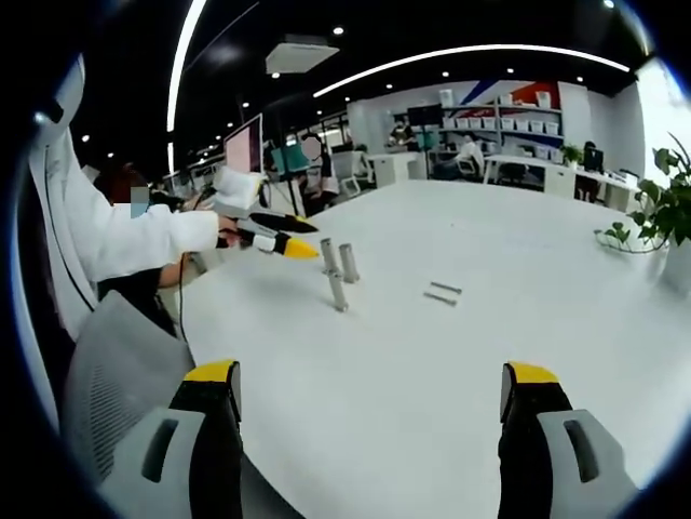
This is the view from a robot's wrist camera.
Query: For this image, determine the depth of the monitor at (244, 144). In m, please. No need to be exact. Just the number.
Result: 0.74
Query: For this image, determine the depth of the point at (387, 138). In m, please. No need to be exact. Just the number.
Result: 5.26
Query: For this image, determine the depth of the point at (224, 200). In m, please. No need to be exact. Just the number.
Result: 0.29
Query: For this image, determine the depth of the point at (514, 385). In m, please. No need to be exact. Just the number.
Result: 0.07
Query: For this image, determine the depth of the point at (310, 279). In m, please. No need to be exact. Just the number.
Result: 0.42
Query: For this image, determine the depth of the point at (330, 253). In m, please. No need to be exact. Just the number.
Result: 0.40
